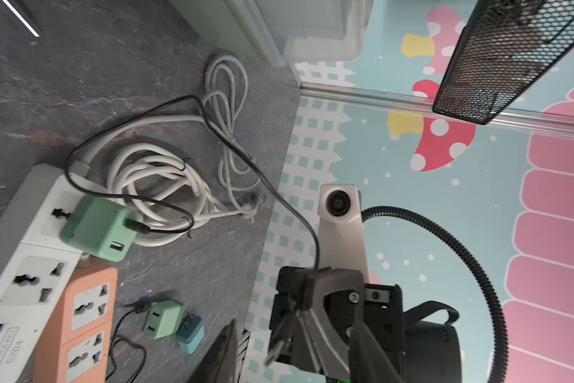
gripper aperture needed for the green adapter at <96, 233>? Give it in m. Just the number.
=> 0.052
